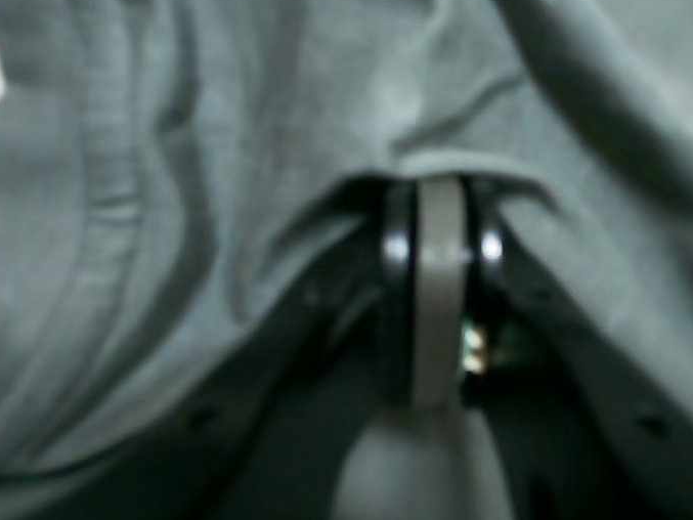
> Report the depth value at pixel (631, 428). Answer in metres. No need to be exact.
0.06m
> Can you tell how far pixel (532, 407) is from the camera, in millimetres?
77mm
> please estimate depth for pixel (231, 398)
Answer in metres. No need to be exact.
0.07m
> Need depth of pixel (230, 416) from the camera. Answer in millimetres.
65mm
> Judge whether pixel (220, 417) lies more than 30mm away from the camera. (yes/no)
Yes
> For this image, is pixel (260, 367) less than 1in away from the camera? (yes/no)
No
